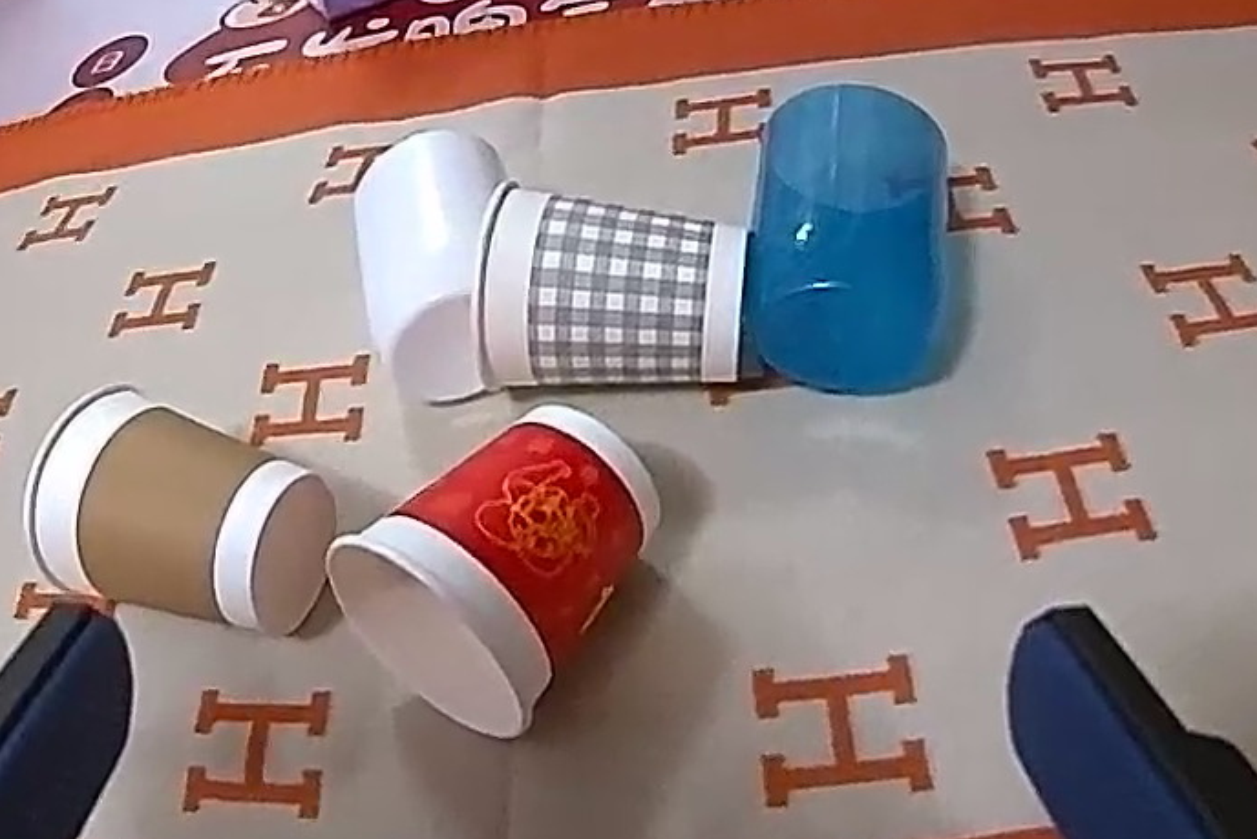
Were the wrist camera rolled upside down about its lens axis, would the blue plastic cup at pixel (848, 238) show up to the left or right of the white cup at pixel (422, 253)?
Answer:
left
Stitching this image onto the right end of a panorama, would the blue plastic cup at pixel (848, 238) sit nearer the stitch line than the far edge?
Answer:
no
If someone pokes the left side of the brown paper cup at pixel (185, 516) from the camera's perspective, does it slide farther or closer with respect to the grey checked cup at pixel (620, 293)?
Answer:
closer
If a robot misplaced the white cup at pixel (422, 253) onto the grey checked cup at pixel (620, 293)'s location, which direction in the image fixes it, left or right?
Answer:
left
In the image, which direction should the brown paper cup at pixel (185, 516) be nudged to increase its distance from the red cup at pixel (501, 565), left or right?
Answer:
left
